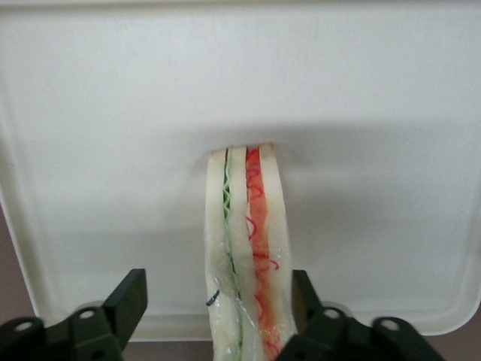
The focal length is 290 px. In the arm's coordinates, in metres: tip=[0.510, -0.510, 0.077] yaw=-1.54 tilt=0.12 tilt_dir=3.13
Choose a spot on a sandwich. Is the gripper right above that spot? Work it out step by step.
Sandwich: pixel (248, 226)
Going straight down, the gripper lands at: (222, 266)
Error right in the picture ~ 0.016 m
Error up in the picture ~ 0.021 m
Picture right, in the arm's axes = (cos(yaw), sin(yaw)) = (cos(-1.54), sin(-1.54)) = (0.031, -1.000)
Picture up, in the arm's axes = (-sin(yaw), cos(yaw)) = (1.000, 0.031)
Move = error right * picture right + error up * picture up = 0.016 * (0.031, -1.000) + 0.021 * (1.000, 0.031) = (0.021, -0.015) m
Goal = tip + move = (0.510, -0.510) + (0.021, -0.015) = (0.531, -0.525) m
Distance to move = sqrt(0.021**2 + (-0.015)**2) = 0.026 m
Lined up (within 0.02 m)? 0.026 >= 0.02, so no
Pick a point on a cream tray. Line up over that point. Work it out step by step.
Cream tray: pixel (113, 113)
Going straight down, the gripper lands at: (222, 266)
Error right in the picture ~ -0.078 m
Error up in the picture ~ 0.087 m
Picture right, in the arm's axes = (cos(yaw), sin(yaw)) = (cos(-1.54), sin(-1.54)) = (0.031, -1.000)
Picture up, in the arm's axes = (-sin(yaw), cos(yaw)) = (1.000, 0.031)
Move = error right * picture right + error up * picture up = -0.078 * (0.031, -1.000) + 0.087 * (1.000, 0.031) = (0.085, 0.081) m
Goal = tip + move = (0.510, -0.510) + (0.085, 0.081) = (0.595, -0.429) m
Distance to move = sqrt(0.085**2 + 0.081**2) = 0.117 m
Lined up before moving (within 0.02 m)? 0.117 >= 0.02, so no
